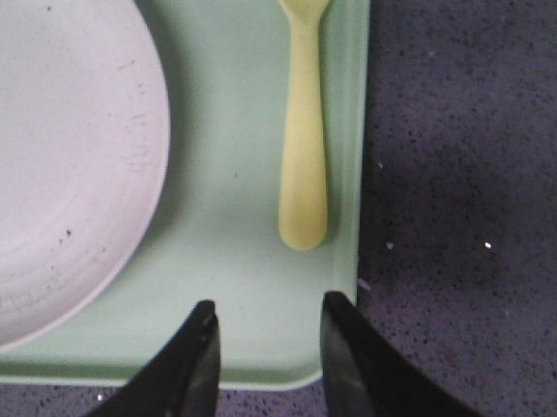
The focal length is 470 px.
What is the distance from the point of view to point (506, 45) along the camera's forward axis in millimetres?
224

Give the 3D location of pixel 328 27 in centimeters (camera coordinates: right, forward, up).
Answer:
(2.3, 21.9, 8.3)

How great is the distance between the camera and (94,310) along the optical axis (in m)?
0.220

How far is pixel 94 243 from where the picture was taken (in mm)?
212

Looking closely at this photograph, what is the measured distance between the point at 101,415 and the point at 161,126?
0.143 metres

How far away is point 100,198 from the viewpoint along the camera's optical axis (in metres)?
0.214

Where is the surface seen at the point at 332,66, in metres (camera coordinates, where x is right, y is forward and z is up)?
(0.025, 0.220, 0.066)

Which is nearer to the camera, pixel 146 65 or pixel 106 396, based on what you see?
pixel 146 65

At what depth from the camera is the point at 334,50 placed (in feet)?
0.721

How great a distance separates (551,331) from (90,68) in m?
0.245

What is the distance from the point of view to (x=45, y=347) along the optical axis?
0.717 ft

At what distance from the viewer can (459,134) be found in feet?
0.738

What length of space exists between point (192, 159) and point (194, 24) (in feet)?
0.203

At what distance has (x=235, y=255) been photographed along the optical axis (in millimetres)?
222

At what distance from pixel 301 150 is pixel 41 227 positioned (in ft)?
0.401

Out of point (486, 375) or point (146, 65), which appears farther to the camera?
point (486, 375)

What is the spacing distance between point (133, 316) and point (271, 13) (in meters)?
0.153

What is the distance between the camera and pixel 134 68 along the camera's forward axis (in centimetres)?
20.5

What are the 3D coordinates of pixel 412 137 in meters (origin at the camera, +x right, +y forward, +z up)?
(0.063, 0.225, 0.033)

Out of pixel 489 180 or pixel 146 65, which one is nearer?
pixel 146 65

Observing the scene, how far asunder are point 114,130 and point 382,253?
13.6cm
